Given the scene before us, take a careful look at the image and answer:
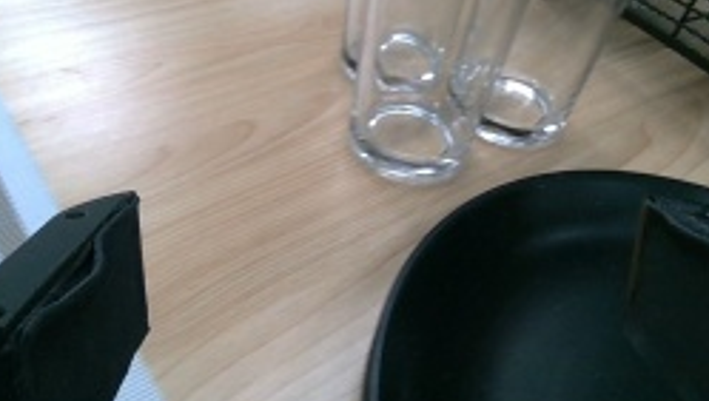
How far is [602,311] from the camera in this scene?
0.223 meters

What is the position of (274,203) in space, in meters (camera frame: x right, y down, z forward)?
(-0.033, 0.001, 0.258)

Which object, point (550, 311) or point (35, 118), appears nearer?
point (550, 311)

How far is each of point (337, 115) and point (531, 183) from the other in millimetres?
110

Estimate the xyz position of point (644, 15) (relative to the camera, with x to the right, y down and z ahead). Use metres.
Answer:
(0.165, -0.106, 0.356)

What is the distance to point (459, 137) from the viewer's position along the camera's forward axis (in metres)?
0.261

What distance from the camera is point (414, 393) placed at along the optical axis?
0.174 m

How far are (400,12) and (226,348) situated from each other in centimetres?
13.2

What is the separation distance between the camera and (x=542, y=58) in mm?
265

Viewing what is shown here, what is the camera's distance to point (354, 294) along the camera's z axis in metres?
0.231

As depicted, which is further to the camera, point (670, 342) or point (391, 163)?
point (391, 163)

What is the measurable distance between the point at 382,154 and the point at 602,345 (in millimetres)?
115

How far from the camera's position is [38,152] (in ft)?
0.849

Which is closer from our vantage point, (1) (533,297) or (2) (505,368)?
(2) (505,368)

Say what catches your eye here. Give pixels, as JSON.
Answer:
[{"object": "glasses", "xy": [442, 24]}]

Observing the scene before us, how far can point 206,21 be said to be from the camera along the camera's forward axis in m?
0.347

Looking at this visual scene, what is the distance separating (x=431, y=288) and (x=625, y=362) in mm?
74

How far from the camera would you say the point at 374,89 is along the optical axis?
0.251m
